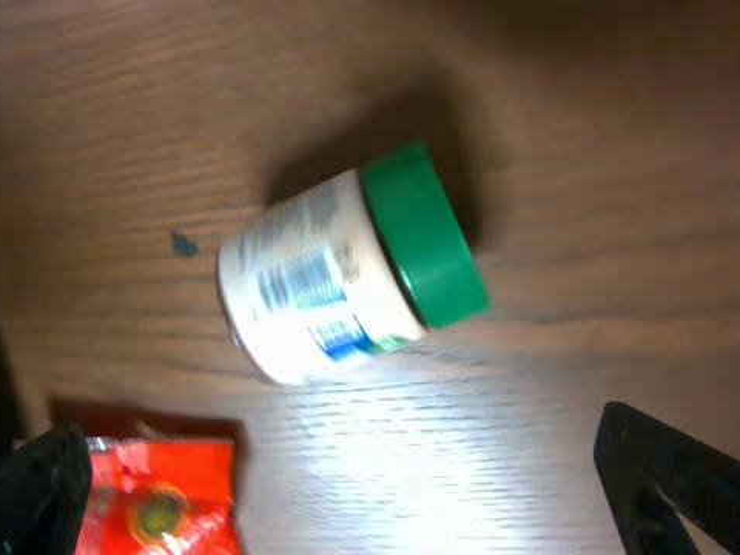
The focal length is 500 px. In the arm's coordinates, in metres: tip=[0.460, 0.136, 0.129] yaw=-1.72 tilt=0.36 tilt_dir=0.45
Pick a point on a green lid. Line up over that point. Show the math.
Green lid: at (415, 221)
Where the gripper would land: (377, 351)
Error right in the picture ≈ 0.012 m
Error up in the picture ≈ 0.043 m
Picture right, in the arm's axes = (cos(yaw), sin(yaw)) = (cos(-1.72), sin(-1.72)) = (-0.149, -0.989)
Picture up, in the arm's axes = (-sin(yaw), cos(yaw)) = (0.989, -0.149)
Move = error right × picture right + error up × picture up = 0.012 × (-0.149, -0.989) + 0.043 × (0.989, -0.149) = (0.041, -0.018) m
New position = tip + move = (0.460, 0.136) + (0.041, -0.018) = (0.501, 0.118) m
Length of the move = √(0.041² + (-0.018)²) = 0.045 m
Lined up already (within 0.02 m)? 0.045 ≥ 0.02, so no
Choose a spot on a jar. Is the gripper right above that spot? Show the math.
Jar: at (350, 275)
Where the gripper would land: (377, 351)
Error right in the picture ≈ -0.008 m
Error up in the picture ≈ 0.026 m
Picture right, in the arm's axes = (cos(yaw), sin(yaw)) = (cos(-1.72), sin(-1.72)) = (-0.149, -0.989)
Picture up, in the arm's axes = (-sin(yaw), cos(yaw)) = (0.989, -0.149)
Move = error right × picture right + error up × picture up = -0.008 × (-0.149, -0.989) + 0.026 × (0.989, -0.149) = (0.027, 0.004) m
New position = tip + move = (0.460, 0.136) + (0.027, 0.004) = (0.487, 0.140) m
Length of the move = √(0.027² + 0.004²) = 0.027 m
Lined up (within 0.02 m)? 0.027 ≥ 0.02, so no
